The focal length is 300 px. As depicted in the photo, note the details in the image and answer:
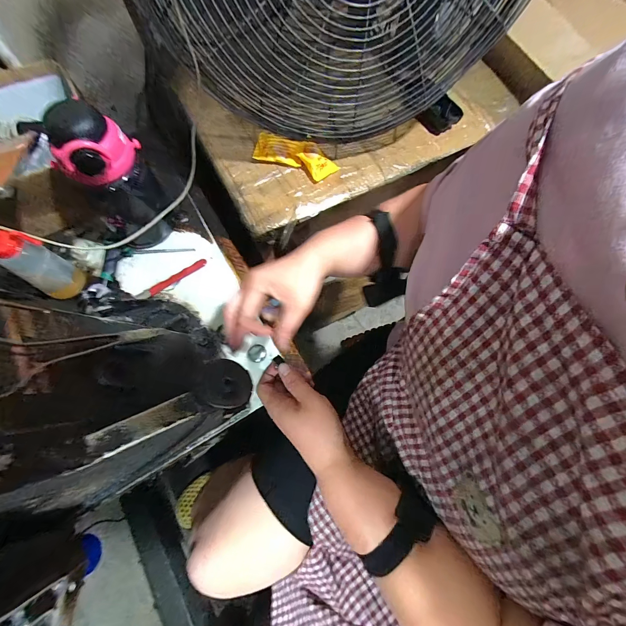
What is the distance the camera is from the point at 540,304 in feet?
0.618

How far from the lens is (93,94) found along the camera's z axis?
57.5 cm

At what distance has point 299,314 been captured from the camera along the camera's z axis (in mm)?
328

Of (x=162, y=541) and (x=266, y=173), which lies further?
(x=162, y=541)

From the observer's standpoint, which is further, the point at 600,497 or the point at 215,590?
the point at 215,590

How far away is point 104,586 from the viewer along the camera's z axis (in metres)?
0.844

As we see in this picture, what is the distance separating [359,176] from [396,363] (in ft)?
1.024

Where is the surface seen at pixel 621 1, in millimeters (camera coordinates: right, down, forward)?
(805, -813, 774)

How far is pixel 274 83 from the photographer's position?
463mm

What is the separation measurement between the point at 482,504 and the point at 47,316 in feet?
1.161

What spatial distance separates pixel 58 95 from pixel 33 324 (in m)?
0.477

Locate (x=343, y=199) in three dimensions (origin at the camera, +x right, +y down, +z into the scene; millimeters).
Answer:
(49, -183, 477)

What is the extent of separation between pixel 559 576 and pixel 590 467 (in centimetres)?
7.7

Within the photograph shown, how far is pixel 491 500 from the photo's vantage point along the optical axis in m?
0.205

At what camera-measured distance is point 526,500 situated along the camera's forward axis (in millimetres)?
183

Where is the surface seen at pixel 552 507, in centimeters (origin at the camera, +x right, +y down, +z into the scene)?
(14.0, 11.4, 17.4)

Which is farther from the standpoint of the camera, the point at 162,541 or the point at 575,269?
the point at 162,541

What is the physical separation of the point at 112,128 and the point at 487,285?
16.65 inches

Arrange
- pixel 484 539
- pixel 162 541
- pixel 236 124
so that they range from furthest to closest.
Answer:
pixel 162 541 > pixel 236 124 > pixel 484 539

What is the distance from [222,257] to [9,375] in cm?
31.5

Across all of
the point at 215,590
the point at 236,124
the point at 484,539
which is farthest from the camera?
the point at 236,124

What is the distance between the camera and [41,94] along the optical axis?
45.9 cm

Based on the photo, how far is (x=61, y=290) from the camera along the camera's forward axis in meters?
0.414
